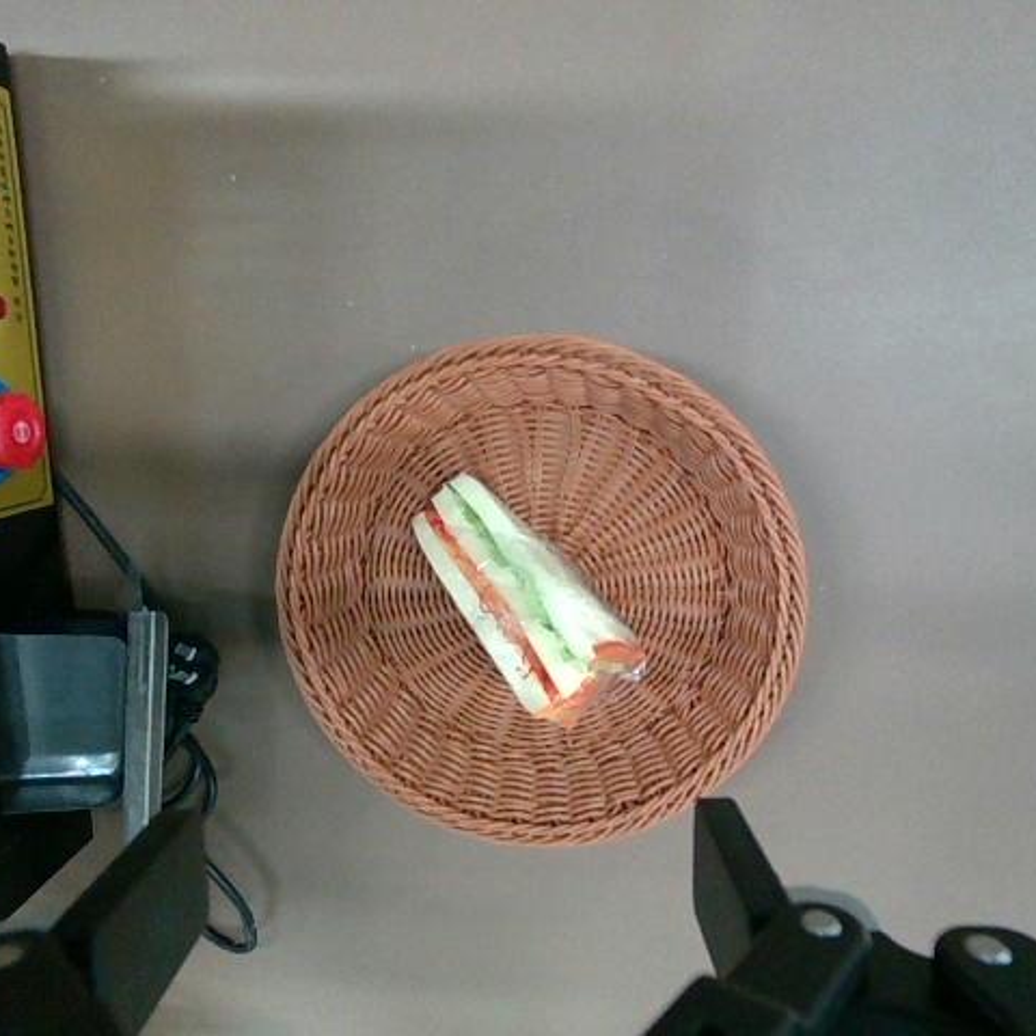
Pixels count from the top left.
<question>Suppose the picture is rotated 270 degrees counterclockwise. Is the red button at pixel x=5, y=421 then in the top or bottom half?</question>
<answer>top</answer>
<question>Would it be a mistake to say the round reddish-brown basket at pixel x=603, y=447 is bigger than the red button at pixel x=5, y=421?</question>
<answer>no</answer>
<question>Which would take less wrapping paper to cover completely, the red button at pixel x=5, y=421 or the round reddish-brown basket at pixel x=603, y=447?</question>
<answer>the red button</answer>
